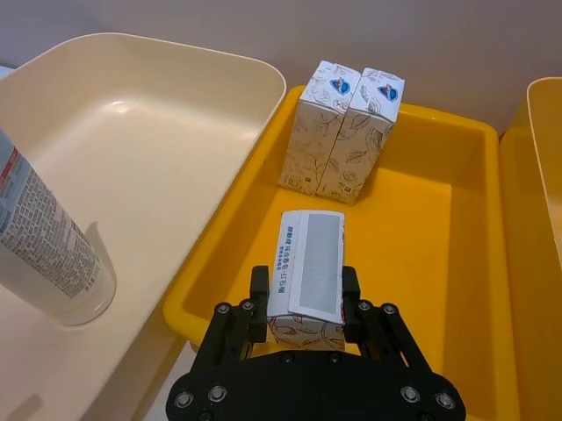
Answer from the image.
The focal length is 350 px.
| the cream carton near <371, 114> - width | 3.3 cm |
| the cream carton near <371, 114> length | 11.1 cm |
